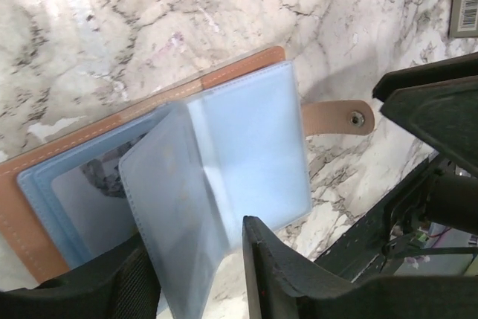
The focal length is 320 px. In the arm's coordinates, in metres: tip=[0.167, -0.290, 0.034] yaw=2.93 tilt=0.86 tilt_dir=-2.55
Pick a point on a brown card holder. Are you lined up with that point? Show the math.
Brown card holder: pixel (330, 117)
Where the gripper would land if lowered straight down: (198, 218)
Offset right in the picture ≈ 0.097 m
Offset up in the picture ≈ 0.041 m
Picture right, in the arm's axes = (cos(yaw), sin(yaw)) = (cos(2.93), sin(2.93)) = (-0.978, 0.210)
Picture up, in the arm's axes = (-sin(yaw), cos(yaw)) = (-0.210, -0.978)
Move = offset right · picture right + offset up · picture up = 0.097 · (-0.978, 0.210) + 0.041 · (-0.210, -0.978) = (-0.103, -0.020) m
New position = tip + move = (0.167, -0.290) + (-0.103, -0.020) = (0.064, -0.310) m
Distance to move = √((-0.103)² + (-0.020)²) = 0.105 m
Lined up (within 0.02 m)? 0.105 ≥ 0.02, so no
